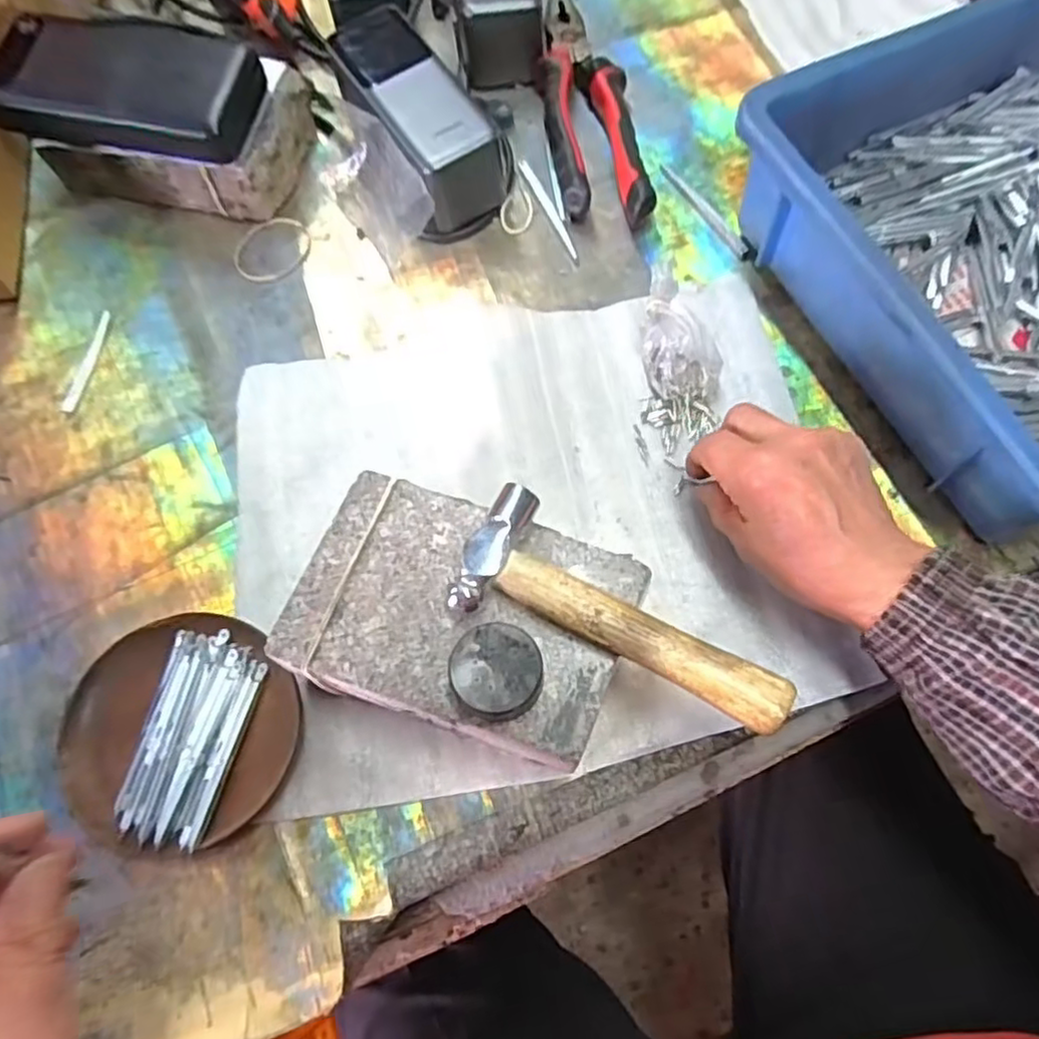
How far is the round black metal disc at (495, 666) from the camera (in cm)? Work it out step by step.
Endpoints: (495, 622), (495, 722)
Physical size ~ 4.2 cm
Size in pixels = 722 - 622 = 100 px
Focal length ~ 680 px
Distance = focal length * physical size / size in pixels = 680 * 4.2 / 100 = 28.6 cm
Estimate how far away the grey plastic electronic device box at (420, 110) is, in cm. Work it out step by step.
Endpoints: (364, 12), (483, 223)
Physical size ~ 15.5 cm
Size in pixels = sqrt((483 - 364)**2 + (223 - 12)**2) = 242 px
Distance = focal length * physical size / size in pixels = 680 * 15.5 / 242 = 43.6 cm
